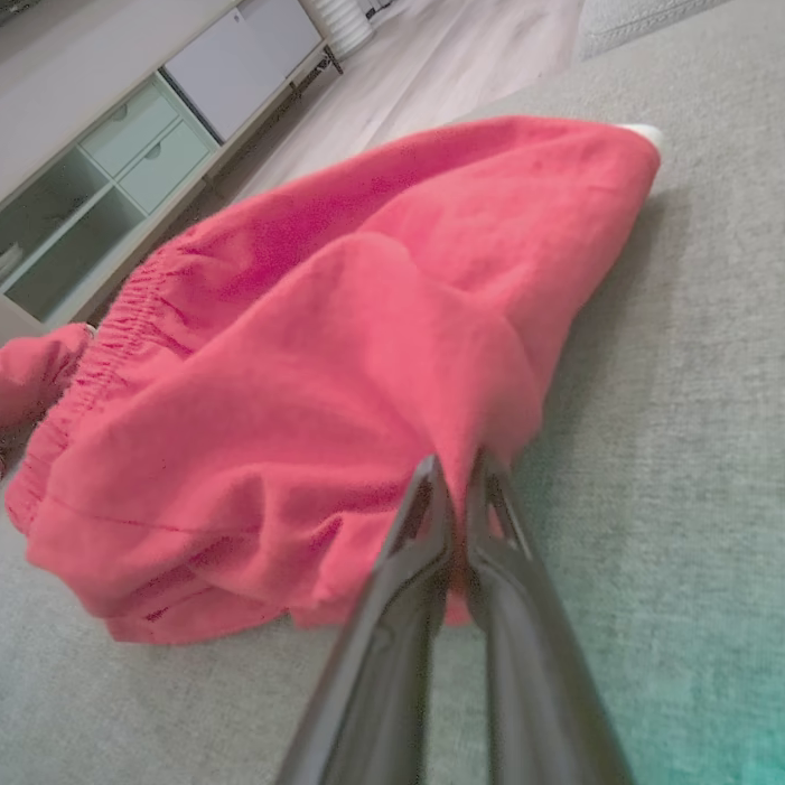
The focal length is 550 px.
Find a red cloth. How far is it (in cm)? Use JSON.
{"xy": [330, 338], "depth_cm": 11.4}
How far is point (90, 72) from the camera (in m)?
2.013
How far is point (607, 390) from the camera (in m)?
0.126
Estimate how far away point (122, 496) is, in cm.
12.0
